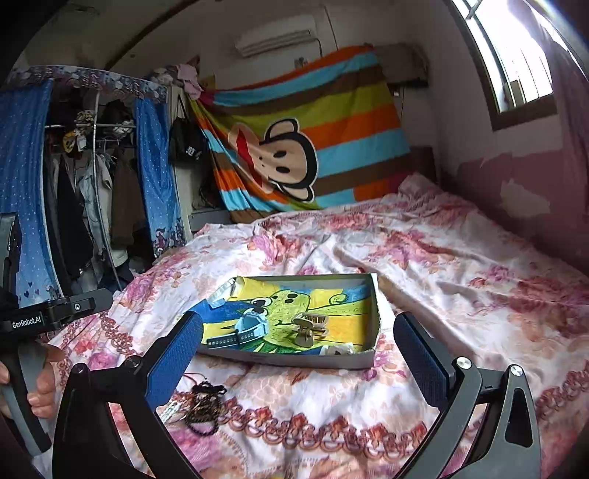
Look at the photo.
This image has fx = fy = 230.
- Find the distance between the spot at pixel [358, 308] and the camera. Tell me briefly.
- The spot at pixel [358, 308] is at a depth of 41.2cm.
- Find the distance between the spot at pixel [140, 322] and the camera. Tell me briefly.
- The spot at pixel [140, 322] is at a depth of 40.3cm.
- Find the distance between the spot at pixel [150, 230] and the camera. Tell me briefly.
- The spot at pixel [150, 230] is at a depth of 113.9cm.
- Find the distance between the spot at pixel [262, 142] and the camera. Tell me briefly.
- The spot at pixel [262, 142] is at a depth of 160.4cm.
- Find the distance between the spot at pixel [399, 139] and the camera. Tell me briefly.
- The spot at pixel [399, 139] is at a depth of 144.0cm.
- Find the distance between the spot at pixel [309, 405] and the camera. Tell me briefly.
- The spot at pixel [309, 405] is at a depth of 23.2cm.
